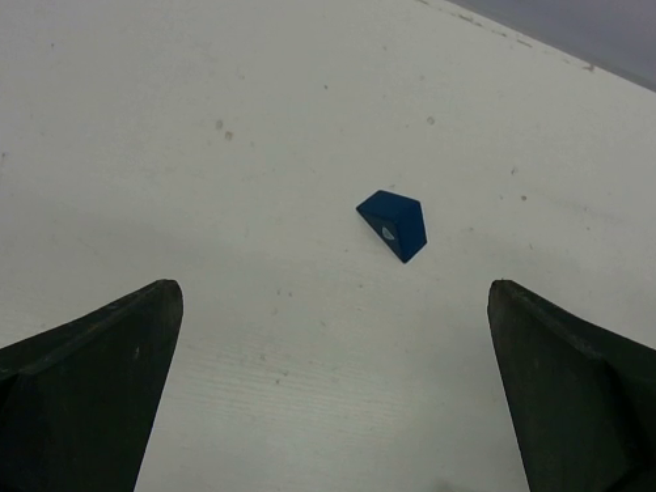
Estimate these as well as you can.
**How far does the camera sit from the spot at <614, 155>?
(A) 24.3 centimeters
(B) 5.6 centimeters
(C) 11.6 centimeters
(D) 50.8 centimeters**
D

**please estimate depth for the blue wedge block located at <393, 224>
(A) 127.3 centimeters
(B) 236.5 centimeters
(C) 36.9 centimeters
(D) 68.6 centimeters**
C

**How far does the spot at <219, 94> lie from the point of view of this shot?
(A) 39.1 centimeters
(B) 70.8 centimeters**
A

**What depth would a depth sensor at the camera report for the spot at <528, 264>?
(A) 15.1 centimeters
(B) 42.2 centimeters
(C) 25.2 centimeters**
B

